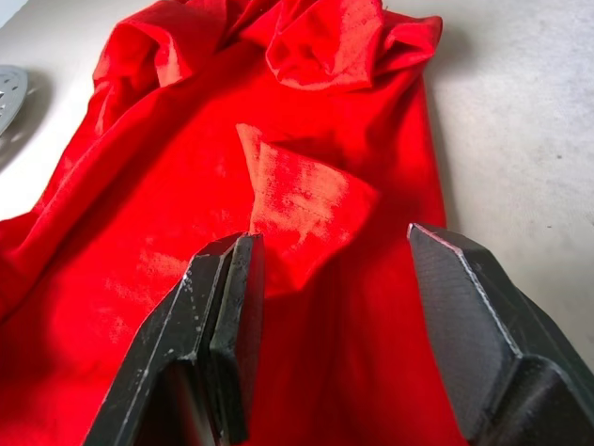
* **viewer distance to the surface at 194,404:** 5.9 cm
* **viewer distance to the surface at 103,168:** 19.6 cm
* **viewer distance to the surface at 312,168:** 11.9 cm
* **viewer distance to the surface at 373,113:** 16.9 cm
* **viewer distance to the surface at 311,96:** 19.9 cm
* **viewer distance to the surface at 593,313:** 10.8 cm
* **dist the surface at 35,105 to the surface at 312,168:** 33.9 cm
